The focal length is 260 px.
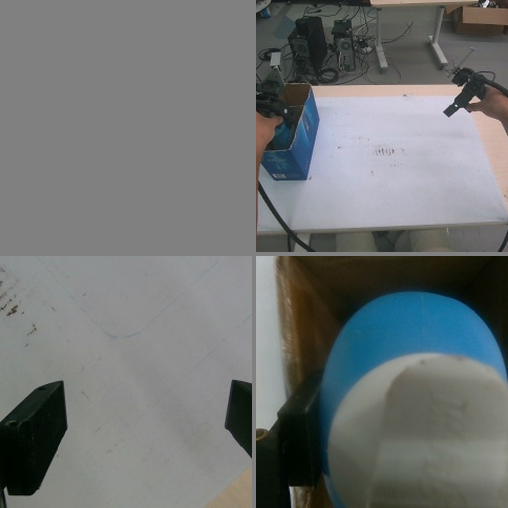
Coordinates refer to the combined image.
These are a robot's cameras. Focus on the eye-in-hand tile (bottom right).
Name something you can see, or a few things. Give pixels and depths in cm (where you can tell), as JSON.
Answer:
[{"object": "blue bottle", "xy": [416, 330]}, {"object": "white cap", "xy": [429, 435], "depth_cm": 5.9}]

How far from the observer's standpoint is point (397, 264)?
0.12 m

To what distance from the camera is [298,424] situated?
0.07m

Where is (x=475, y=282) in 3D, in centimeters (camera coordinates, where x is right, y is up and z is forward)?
(5.3, 5.6, 14.2)

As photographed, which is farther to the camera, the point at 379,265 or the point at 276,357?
the point at 276,357

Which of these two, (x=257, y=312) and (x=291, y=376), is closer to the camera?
(x=291, y=376)

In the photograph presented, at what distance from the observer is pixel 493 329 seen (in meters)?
0.13

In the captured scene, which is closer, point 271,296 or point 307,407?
point 307,407

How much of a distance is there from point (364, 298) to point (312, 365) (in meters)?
0.08

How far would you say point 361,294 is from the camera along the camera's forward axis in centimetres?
16.0

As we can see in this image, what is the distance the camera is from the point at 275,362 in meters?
0.28

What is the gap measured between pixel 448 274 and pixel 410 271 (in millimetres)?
22

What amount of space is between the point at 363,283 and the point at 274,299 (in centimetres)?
17.0

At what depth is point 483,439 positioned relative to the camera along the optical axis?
60mm

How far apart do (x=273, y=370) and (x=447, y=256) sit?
0.741 feet

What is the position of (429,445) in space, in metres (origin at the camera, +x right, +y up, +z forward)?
(0.011, -0.014, 0.059)

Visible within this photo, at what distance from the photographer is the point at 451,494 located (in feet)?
0.19

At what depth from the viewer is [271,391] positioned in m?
0.28
